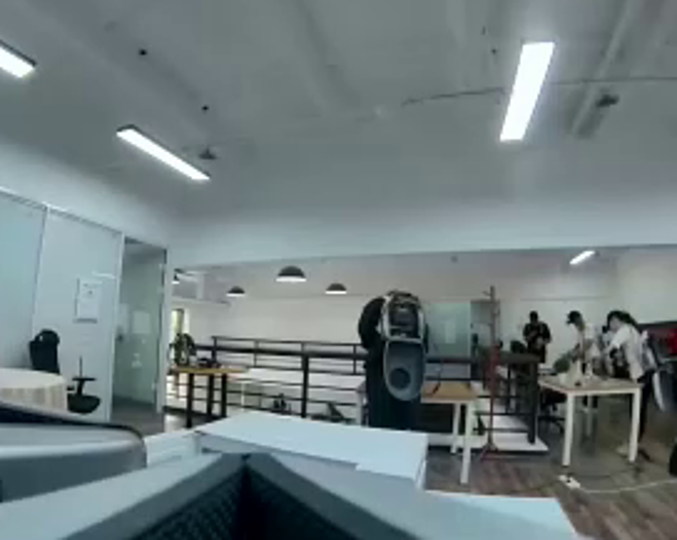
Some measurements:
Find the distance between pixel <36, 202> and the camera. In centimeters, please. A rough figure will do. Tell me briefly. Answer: The distance between the lens and pixel <36, 202> is 284 cm.
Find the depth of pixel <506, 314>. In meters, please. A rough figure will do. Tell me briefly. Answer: The depth of pixel <506, 314> is 5.01 m.
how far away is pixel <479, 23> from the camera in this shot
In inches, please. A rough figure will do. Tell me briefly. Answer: Relative to the camera, pixel <479, 23> sits at a depth of 111 in.
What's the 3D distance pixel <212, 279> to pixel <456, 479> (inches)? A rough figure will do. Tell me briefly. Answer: The straight-line distance between pixel <212, 279> and pixel <456, 479> is 161 in.
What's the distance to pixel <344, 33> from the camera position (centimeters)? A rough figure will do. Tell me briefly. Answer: Pixel <344, 33> has a depth from the camera of 294 cm.
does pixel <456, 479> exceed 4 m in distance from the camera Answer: No
